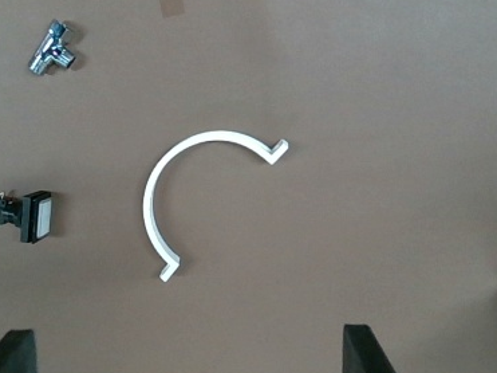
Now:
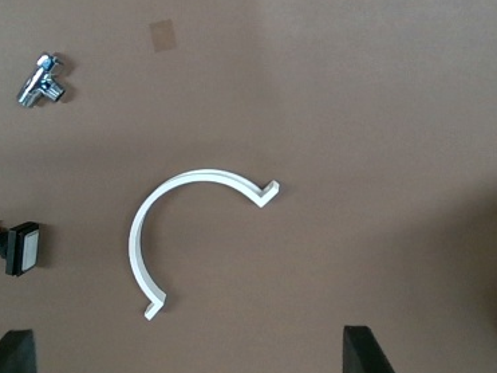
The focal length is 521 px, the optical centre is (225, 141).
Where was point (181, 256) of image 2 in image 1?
[194, 218]
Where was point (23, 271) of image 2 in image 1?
[38, 238]
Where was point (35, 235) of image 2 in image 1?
[48, 202]
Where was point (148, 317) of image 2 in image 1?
[163, 279]
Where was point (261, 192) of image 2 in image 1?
[271, 150]
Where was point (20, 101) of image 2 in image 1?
[32, 68]
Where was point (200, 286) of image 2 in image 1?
[213, 247]
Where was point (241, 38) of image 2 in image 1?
[247, 1]
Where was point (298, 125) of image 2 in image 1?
[304, 84]
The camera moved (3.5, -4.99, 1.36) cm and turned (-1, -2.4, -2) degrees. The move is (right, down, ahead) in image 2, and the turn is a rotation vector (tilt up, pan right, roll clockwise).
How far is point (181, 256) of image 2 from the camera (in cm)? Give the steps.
Match in image 1: (194, 218)
Lens distortion: small
With the camera's turn undone = (194, 218) rotated by (1, 2.4, 2) degrees = (213, 208)
Parallax in y = 208 - 256 = -48 px
Pixels from centre = 208 - 141 = 67 px
Depth = (focal length * move down - pixels from centre * move ahead) / parallax = (521 * (-4.99) - 67 * 1.36) / (-48) = (-2599.79 - 91.12) / (-48) = -2690.91 / (-48) = 56.1 cm
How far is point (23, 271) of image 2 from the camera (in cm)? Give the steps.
Match in image 1: (38, 238)
Lens distortion: small
With the camera's turn undone = (38, 238) rotated by (1, 2.4, 2) degrees = (60, 221)
Parallax in y = 221 - 271 = -50 px
Pixels from centre = 221 - 141 = 80 px
Depth = (focal length * move down - pixels from centre * move ahead) / parallax = (521 * (-4.99) - 80 * 1.36) / (-50) = (-2599.79 - 108.8) / (-50) = -2708.59 / (-50) = 54.2 cm
